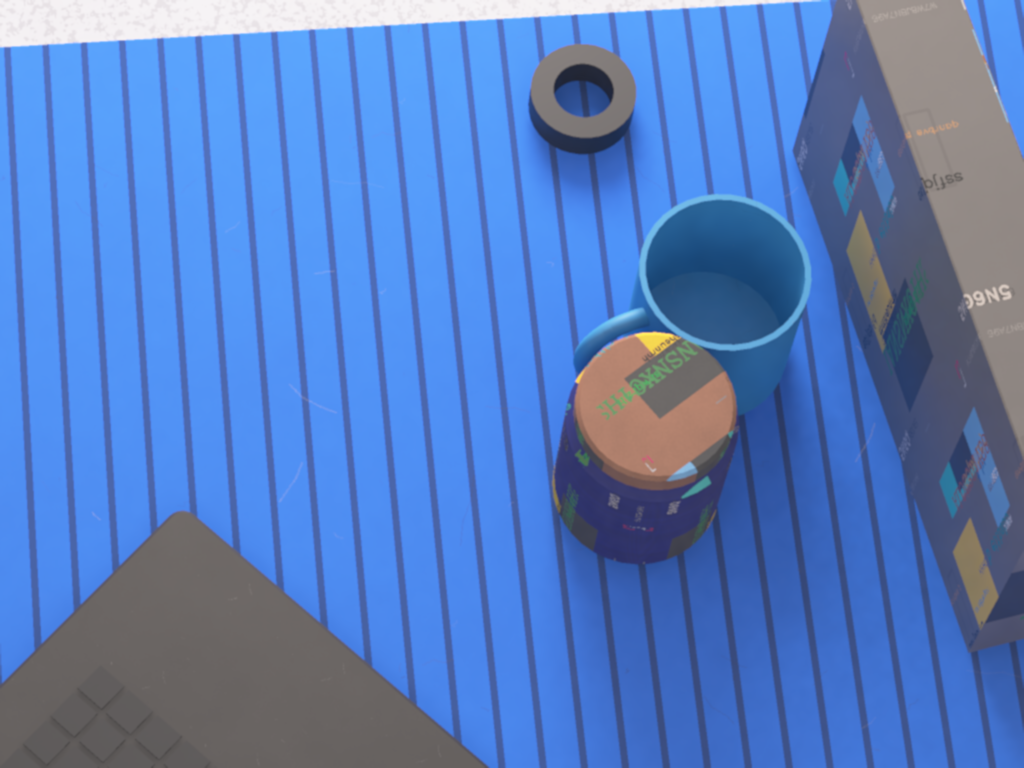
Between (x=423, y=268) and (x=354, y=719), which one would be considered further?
(x=423, y=268)

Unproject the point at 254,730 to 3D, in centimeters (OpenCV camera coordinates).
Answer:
(-12.5, 16.8, 174.5)

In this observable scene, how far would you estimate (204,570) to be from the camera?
1776mm

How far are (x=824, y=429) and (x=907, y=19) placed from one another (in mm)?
233

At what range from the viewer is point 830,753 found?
177.1cm

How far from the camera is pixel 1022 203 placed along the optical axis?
5.531 ft

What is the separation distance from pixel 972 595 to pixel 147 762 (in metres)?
0.411

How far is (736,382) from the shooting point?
1.797m

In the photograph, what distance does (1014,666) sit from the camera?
1796 mm

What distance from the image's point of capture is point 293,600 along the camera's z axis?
5.822ft

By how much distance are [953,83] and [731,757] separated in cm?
34.7

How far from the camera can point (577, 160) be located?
1.894 m

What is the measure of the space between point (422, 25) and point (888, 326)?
311 mm

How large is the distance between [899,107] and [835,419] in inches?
8.13

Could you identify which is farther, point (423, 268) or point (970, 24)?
point (423, 268)

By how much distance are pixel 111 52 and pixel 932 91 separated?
0.457 metres

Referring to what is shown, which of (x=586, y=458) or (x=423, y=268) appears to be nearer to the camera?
(x=586, y=458)

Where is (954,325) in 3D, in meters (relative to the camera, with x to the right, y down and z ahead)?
(0.208, -0.027, 1.691)

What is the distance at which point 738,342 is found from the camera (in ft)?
6.081

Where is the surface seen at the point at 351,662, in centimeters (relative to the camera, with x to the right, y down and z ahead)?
(-7.9, 13.6, 176.2)

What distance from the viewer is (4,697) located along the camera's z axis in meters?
1.743
